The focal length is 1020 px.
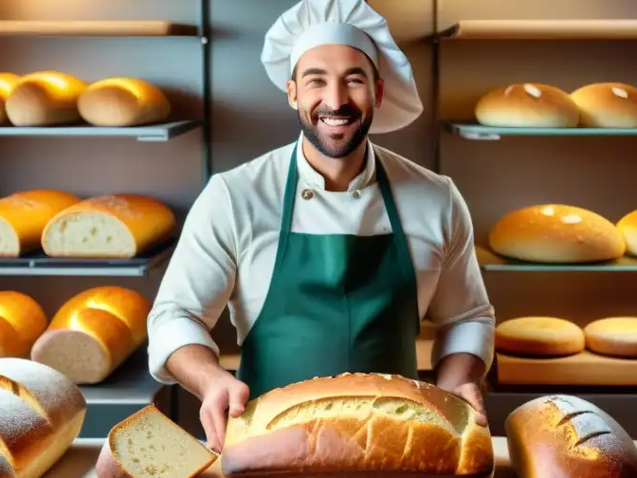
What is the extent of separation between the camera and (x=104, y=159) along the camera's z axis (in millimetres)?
3388

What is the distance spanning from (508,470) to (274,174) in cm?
85

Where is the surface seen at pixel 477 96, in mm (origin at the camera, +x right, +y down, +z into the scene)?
(518, -466, 3310)

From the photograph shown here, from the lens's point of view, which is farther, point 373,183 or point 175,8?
point 175,8

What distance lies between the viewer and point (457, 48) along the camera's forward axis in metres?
3.29

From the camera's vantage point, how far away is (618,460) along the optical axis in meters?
1.33

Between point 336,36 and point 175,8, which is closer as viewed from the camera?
point 336,36

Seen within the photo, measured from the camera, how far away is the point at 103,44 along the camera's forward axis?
3.34m

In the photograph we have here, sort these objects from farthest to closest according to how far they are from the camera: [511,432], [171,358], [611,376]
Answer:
[611,376], [171,358], [511,432]

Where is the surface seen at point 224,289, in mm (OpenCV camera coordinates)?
(-185, 100, 2016)

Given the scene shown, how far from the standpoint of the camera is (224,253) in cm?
203

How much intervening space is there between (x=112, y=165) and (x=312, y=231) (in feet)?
4.96

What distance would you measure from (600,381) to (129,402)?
1.37 m

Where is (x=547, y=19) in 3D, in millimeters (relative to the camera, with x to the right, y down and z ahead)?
(740, -710, 3272)

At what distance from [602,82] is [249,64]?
1.12 meters

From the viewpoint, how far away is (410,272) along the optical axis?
6.70 ft

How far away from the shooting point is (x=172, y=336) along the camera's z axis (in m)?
1.85

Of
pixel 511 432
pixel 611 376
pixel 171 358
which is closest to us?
pixel 511 432

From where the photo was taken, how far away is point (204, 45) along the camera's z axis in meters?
3.25

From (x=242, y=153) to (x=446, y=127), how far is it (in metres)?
0.66

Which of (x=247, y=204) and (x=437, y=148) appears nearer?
(x=247, y=204)

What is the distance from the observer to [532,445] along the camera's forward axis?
4.61 feet

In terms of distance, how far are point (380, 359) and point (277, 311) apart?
0.74ft
